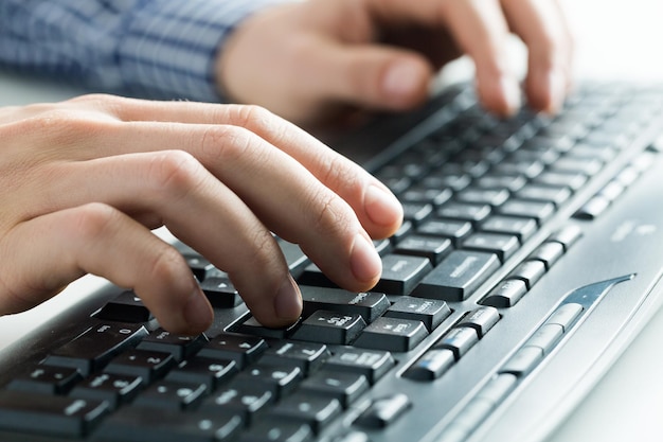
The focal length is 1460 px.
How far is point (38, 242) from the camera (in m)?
0.458
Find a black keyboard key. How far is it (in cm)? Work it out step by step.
Pixel: (96, 346)
Endpoints: (46, 364), (144, 328)
Span in the image = √((144 - 46)² + (364 - 328)²) = 104 px
Real span ≈ 3.2 cm
Distance from the camera = focal length × real span / span in the image = 1460 × 3.2 / 104 = 44.9 cm
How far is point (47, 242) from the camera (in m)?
0.455
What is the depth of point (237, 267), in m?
0.458
